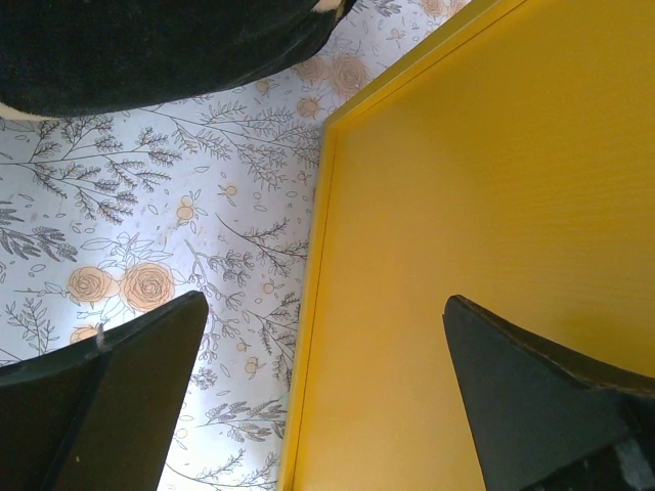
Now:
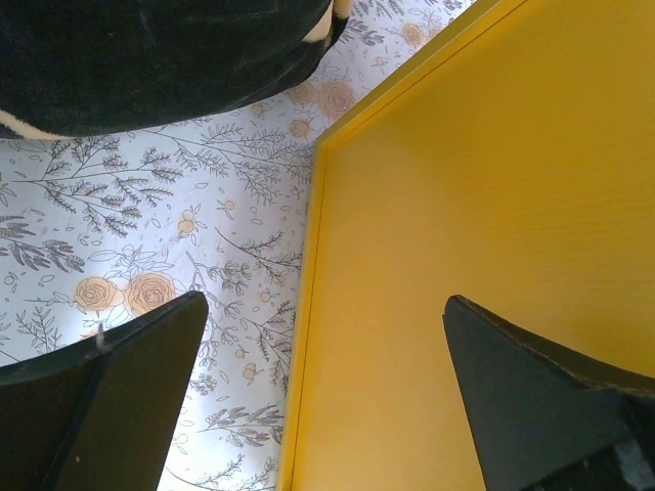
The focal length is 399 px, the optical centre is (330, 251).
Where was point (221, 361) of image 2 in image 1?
[222, 355]
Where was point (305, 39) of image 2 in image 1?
[315, 8]
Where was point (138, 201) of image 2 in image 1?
[134, 185]
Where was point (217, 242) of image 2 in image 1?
[218, 230]
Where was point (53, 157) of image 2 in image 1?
[42, 137]
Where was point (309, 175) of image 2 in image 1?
[317, 158]
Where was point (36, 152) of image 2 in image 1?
[22, 132]
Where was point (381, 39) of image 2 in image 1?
[398, 9]
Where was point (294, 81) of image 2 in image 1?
[302, 56]
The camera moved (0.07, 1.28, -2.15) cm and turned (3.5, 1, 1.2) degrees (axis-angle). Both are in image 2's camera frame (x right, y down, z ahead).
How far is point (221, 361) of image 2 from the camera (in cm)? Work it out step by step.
Same point in image 1: (222, 355)
Lens distortion: small
Corrected for the turn = (222, 355) rotated by (-3.5, -1, -1.2) degrees = (215, 384)
Disparity in y = 384 - 361 = 23 px
Pixels from centre = 384 - 251 = 133 px
Depth = (focal length * move down - pixels from centre * move ahead) / disparity = (399 * 1.28 - 133 * (-2.15)) / 23 = (510.72 - (-285.95)) / 23 = 796.67 / 23 = 34.6 cm
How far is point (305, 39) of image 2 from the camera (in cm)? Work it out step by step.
Same point in image 1: (315, 8)
Lens distortion: small
Corrected for the turn = (315, 8) rotated by (-3.5, -1, -1.2) degrees = (304, 40)
Disparity in x = 304 - 305 = -1 px, too small to triangulate
Depth ~ 28.9 cm
